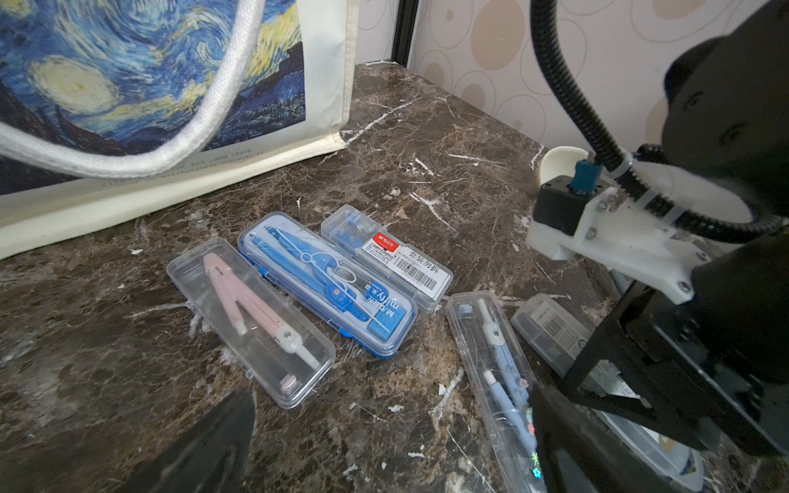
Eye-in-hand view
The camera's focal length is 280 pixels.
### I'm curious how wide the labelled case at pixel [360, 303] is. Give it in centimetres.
5.1 centimetres

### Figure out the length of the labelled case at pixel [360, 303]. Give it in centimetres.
15.6 centimetres

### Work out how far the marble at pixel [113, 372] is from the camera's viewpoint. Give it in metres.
0.170 metres

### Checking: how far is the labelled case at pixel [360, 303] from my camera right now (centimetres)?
20.9 centimetres

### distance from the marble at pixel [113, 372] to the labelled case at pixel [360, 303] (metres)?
0.157 metres

